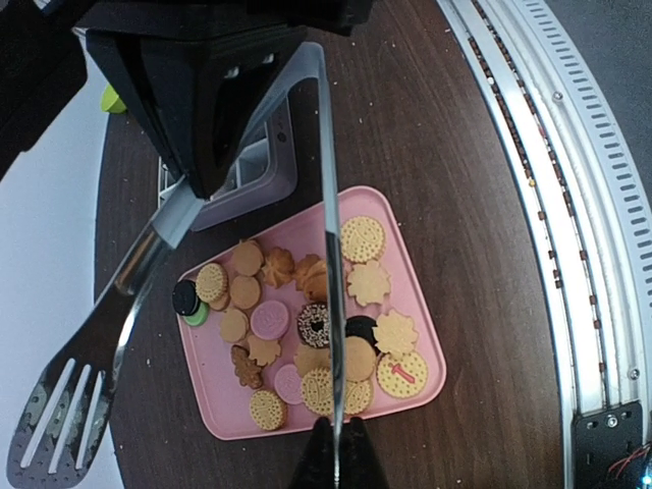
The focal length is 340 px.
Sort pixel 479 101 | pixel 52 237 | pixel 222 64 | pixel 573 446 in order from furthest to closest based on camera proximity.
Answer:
pixel 52 237 → pixel 479 101 → pixel 573 446 → pixel 222 64

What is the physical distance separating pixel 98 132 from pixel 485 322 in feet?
2.800

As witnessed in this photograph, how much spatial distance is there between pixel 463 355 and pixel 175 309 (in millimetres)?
344

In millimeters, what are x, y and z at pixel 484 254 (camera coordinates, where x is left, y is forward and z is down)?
(-136, 292, -1)

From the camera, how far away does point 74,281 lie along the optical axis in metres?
0.543

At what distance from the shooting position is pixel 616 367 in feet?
0.735

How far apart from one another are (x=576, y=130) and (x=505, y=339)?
0.213 m

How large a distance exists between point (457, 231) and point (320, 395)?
202 mm

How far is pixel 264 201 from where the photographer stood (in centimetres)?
38.5

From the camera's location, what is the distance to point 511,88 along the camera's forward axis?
0.973 feet

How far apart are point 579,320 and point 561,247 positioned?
0.068 meters

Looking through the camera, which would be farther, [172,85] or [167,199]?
[167,199]

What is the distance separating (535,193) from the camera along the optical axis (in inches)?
10.97

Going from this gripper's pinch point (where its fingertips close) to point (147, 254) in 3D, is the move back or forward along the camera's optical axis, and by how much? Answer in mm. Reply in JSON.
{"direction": "forward", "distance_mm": 25}

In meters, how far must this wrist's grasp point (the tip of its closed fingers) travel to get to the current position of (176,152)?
0.108

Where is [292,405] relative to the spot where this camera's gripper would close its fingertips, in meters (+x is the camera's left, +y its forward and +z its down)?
(0.046, 0.251, 0.109)

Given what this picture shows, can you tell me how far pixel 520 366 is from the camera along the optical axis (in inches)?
10.41

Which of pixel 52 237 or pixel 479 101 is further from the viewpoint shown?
pixel 52 237

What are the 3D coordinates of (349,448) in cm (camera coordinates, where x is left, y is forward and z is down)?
(-0.4, 7.6, 4.8)

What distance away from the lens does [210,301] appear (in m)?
0.389

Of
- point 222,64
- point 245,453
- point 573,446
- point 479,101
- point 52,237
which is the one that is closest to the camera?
point 222,64

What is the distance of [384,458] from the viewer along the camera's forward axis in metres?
0.300

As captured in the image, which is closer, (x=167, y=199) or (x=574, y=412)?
(x=167, y=199)

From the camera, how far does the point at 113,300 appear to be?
108mm

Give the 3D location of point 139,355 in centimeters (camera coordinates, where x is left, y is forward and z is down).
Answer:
(31.1, 46.9, 15.8)

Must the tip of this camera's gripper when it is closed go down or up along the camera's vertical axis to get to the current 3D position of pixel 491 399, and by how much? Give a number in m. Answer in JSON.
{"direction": "down", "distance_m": 0.078}

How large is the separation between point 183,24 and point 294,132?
0.346 metres
